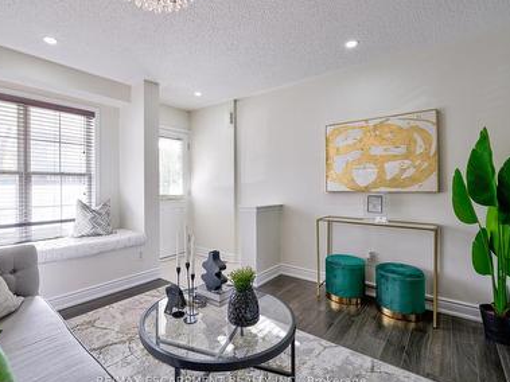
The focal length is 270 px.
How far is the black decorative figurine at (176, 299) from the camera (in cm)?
169.4
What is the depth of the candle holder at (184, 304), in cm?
169.3
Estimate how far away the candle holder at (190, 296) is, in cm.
170.2
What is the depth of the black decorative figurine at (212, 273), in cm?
186.6
